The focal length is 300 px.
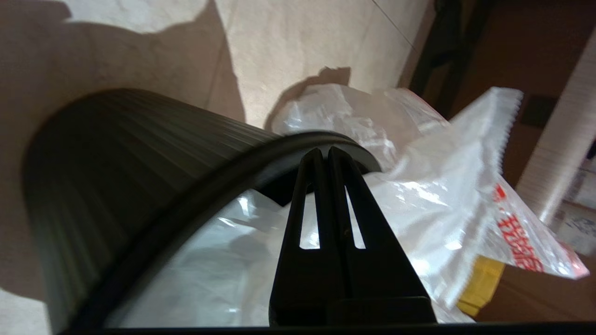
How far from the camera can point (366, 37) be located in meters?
0.594

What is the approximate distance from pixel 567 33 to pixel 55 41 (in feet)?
3.467

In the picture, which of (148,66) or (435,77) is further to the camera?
(435,77)

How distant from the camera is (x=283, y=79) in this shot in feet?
1.580

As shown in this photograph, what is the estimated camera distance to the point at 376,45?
62.9cm

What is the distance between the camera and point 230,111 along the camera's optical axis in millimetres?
436

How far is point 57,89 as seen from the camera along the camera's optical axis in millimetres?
287

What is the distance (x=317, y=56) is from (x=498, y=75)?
652mm

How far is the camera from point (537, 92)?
804 mm

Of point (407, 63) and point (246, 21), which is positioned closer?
point (246, 21)

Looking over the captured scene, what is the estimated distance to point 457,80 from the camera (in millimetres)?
937

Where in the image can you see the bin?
(140, 153)

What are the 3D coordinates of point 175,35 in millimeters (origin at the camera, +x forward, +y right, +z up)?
(344, -139, 153)

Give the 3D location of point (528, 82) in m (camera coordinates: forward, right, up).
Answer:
(0.821, 0.626, 0.237)

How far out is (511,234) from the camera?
39.1 centimetres

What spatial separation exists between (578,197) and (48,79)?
86.2 cm

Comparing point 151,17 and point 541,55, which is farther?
point 541,55

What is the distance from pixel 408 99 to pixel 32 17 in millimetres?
443
